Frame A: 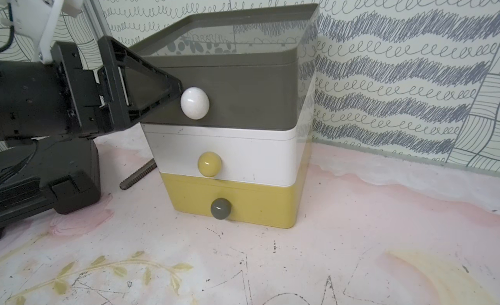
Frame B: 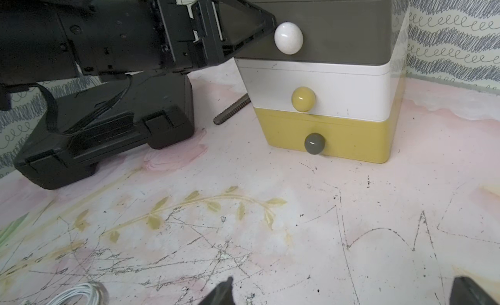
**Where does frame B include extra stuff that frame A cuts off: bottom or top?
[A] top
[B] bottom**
B

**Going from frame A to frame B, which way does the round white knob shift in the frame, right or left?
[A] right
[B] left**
A

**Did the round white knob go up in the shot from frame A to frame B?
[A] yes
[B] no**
A

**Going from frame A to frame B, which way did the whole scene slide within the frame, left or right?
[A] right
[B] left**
A

